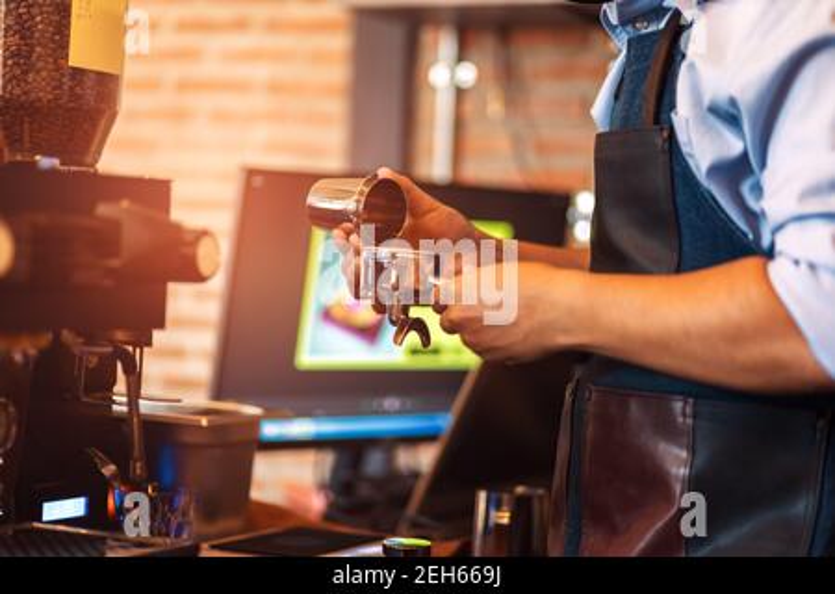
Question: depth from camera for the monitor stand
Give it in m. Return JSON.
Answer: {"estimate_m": 2.72}

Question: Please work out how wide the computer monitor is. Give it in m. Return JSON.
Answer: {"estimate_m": 0.43}

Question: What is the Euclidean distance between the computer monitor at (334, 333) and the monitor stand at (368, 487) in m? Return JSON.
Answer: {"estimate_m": 0.24}

